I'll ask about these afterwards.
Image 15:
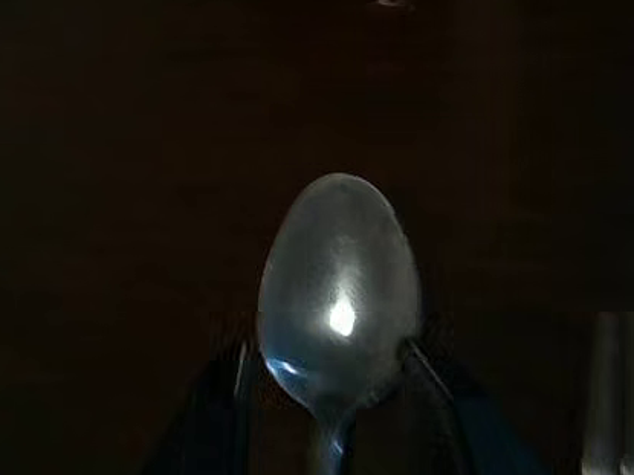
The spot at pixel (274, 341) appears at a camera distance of 0.124 m.
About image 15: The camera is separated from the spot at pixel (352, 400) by 0.119 m.
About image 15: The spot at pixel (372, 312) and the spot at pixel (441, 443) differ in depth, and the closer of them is the spot at pixel (441, 443).
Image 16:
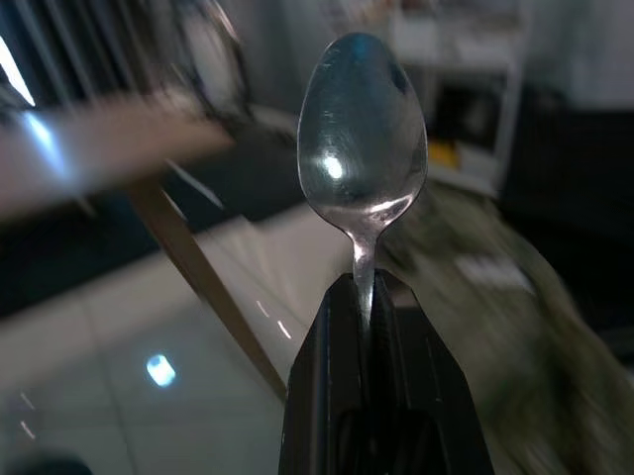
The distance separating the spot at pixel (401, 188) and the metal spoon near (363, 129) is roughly 0.022 m.
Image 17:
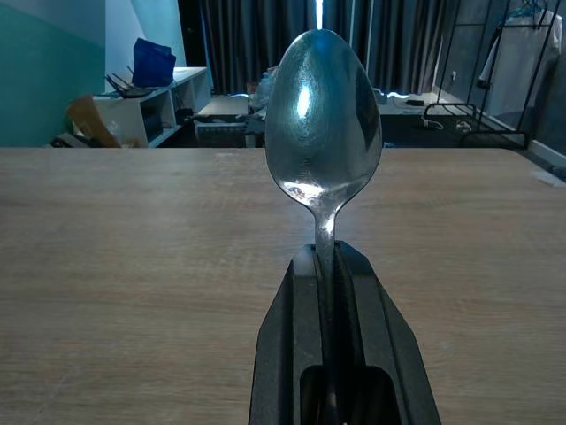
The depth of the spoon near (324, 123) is 0.121 m.
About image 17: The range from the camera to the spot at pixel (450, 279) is 0.293 m.
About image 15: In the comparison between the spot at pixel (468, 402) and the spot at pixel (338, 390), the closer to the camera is the spot at pixel (468, 402).
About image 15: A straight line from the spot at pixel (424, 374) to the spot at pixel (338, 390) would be 0.027 m long.
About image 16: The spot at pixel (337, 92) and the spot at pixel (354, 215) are 0.042 m apart.
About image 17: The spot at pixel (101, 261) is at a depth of 0.332 m.
